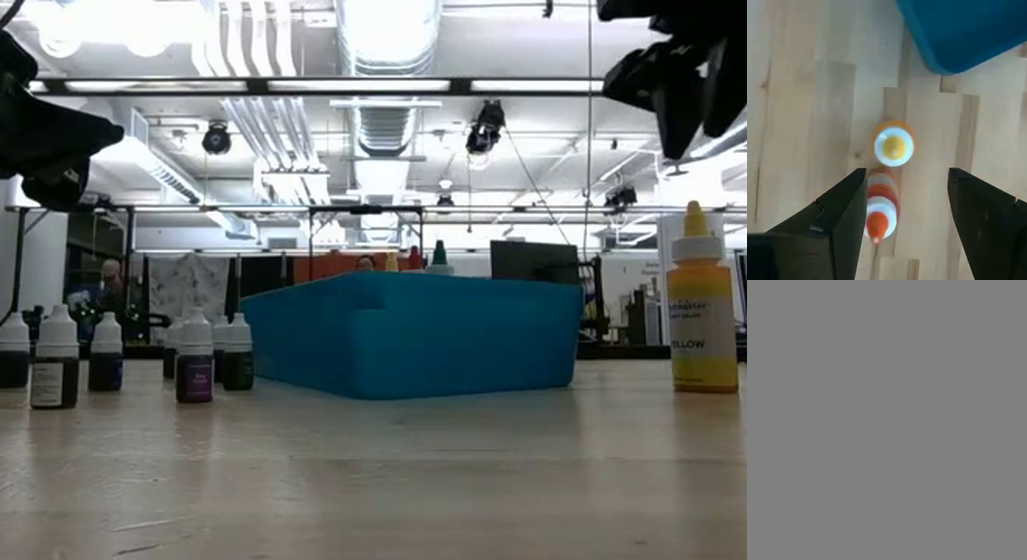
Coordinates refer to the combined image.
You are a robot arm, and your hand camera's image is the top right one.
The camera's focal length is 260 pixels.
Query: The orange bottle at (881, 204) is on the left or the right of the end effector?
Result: Left
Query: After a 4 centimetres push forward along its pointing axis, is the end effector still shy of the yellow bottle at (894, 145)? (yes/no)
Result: Yes
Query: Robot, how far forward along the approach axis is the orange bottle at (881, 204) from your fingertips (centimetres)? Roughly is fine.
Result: 5 centimetres
